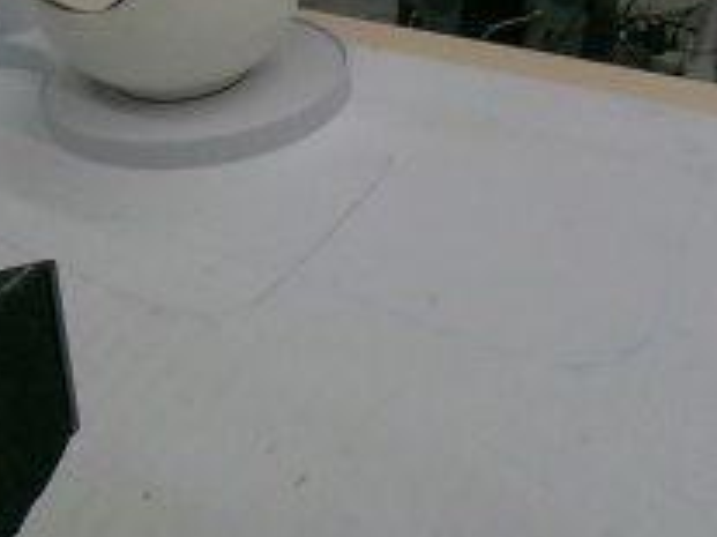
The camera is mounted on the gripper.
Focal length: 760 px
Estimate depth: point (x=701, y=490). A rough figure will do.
8 in
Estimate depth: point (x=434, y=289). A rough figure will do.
11 in
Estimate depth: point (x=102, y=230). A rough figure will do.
12 in
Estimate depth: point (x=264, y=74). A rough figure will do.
16 in
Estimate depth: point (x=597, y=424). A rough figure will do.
9 in
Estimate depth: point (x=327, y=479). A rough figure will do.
9 in
